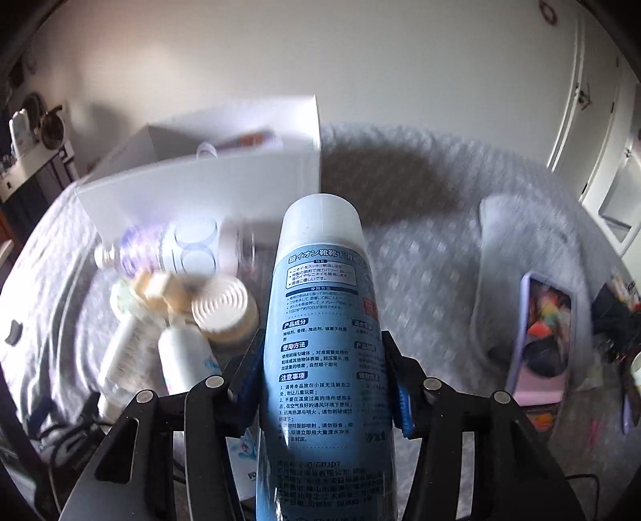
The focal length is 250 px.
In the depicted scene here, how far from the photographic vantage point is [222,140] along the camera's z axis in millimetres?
349

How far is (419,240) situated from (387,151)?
0.214 meters

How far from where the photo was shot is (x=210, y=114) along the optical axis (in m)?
0.311

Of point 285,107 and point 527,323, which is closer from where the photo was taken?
point 527,323

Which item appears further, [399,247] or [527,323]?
[399,247]

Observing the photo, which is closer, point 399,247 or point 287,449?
point 287,449

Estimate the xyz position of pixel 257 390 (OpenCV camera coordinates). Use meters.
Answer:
(-0.023, 0.043, 0.083)

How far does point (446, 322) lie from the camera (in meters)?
0.191

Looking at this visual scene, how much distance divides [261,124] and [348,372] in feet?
1.263

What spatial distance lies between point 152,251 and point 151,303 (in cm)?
5.6

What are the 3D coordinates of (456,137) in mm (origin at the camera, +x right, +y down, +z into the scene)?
(322, -324, 465)

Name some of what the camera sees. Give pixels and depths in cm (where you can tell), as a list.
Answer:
- phone (540, 337)
- ribbed cream jar (224, 309): 17.8 cm
- blue spray can (324, 312): 9.0 cm
- open white box (207, 188): 20.8 cm

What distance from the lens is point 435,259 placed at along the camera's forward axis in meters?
0.235

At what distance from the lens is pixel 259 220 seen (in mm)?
239

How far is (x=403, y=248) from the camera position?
0.800 ft

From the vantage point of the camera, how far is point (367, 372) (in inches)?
3.11

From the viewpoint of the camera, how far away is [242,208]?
227 millimetres

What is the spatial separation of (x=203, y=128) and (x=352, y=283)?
392 mm
